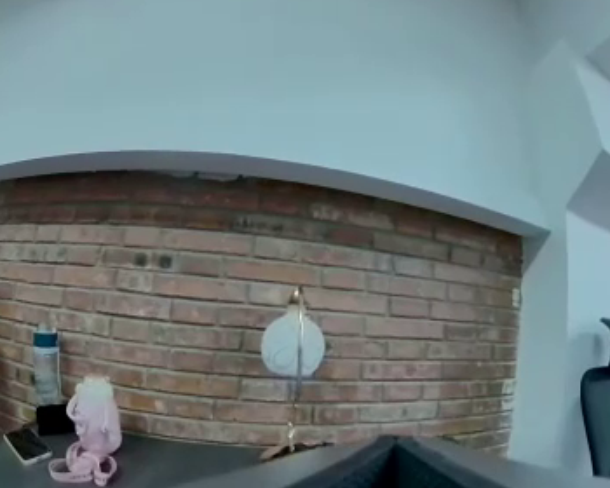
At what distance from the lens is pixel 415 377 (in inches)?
23.42

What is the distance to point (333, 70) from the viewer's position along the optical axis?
2.213 feet

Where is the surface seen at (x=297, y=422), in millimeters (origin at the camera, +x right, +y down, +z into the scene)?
(-46, 431, 570)

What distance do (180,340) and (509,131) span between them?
110.9 cm

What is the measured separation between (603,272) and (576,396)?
427 mm

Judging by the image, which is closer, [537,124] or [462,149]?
[462,149]

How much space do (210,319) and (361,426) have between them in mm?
466

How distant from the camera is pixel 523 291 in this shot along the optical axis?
2.128ft

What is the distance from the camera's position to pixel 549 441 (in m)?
0.371

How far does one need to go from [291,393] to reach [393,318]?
1.061 feet

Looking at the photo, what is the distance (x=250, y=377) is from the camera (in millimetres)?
605

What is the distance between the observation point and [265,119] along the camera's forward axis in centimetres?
62.6

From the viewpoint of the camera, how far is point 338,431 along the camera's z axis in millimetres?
560

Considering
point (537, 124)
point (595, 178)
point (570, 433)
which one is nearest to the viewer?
point (570, 433)

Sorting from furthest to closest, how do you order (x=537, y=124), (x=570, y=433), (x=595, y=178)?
1. (x=537, y=124)
2. (x=595, y=178)
3. (x=570, y=433)

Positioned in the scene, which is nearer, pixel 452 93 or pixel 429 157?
pixel 429 157

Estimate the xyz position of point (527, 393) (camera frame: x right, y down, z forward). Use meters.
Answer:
(0.657, 0.441, 0.515)

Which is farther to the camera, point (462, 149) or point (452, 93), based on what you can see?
point (452, 93)

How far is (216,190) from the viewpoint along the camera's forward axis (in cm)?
73.1

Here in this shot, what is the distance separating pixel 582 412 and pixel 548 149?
2.711 ft

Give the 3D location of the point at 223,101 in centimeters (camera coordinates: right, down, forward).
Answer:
(-20.2, -33.4, 64.0)

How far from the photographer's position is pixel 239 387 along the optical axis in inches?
23.53

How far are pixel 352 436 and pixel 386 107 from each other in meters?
0.859
